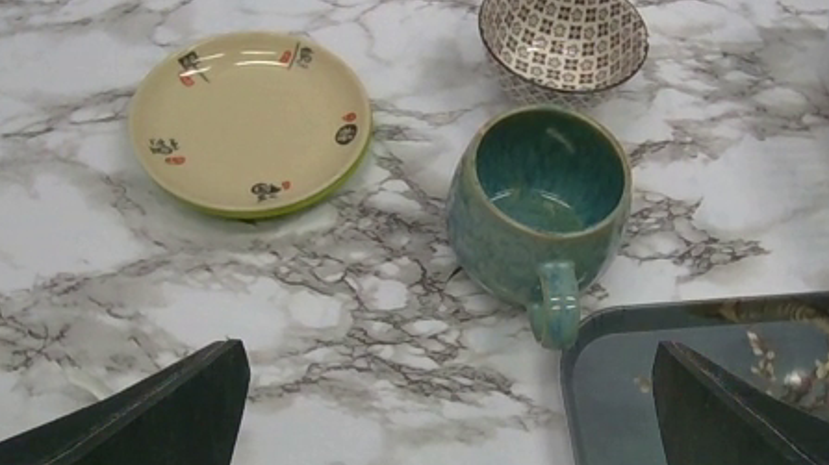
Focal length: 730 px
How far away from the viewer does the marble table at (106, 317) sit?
About 0.417 m

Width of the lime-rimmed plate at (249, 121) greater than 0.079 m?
Yes

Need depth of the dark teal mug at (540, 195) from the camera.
About 0.477 m

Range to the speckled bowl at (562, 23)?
About 0.536 m

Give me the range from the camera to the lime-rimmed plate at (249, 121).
About 0.485 m

